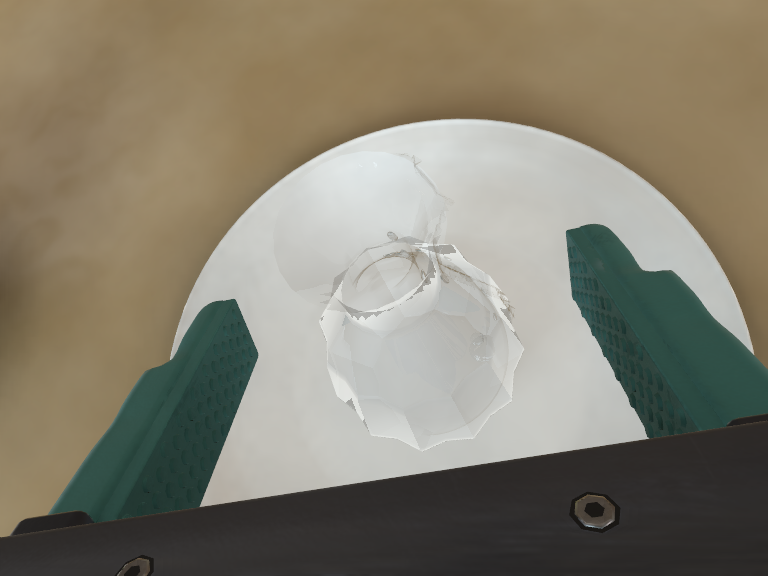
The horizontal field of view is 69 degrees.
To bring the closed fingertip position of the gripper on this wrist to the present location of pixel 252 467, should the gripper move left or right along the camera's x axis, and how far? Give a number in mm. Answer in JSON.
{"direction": "left", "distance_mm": 52}

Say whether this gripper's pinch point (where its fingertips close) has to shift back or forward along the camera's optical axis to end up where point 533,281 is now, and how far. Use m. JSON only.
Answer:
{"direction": "forward", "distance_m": 0.056}

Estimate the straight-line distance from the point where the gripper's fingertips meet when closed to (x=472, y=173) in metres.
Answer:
0.092

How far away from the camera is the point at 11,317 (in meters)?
0.260

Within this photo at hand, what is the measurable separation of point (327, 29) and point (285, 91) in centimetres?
4.1

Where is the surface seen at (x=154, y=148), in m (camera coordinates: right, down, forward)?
(-0.115, -0.070, 0.279)

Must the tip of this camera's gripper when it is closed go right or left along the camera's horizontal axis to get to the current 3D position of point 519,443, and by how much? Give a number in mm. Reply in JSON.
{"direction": "right", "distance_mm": 41}

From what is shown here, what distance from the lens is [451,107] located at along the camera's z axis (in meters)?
0.252

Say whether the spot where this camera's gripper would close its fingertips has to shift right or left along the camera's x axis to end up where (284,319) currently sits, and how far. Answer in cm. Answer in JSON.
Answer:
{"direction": "left", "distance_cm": 4.4}

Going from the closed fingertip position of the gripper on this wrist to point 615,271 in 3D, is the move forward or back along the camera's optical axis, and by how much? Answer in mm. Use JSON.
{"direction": "back", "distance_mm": 35}

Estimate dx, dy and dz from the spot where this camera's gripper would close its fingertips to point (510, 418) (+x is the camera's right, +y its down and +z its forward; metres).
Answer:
(0.039, 0.043, 0.041)

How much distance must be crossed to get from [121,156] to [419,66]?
0.155m

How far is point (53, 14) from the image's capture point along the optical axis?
1.090ft

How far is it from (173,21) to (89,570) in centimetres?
31.5

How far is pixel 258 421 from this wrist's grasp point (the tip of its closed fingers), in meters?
0.090

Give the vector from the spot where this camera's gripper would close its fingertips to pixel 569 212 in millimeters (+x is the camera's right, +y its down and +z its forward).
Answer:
(65, -31, 58)

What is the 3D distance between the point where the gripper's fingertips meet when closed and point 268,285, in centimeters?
9.0

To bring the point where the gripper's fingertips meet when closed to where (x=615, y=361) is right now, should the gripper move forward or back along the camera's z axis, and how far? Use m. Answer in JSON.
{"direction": "back", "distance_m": 0.038}

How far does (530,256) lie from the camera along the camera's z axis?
0.212 metres

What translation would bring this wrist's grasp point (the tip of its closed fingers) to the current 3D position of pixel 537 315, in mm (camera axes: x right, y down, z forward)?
(51, 8, 52)
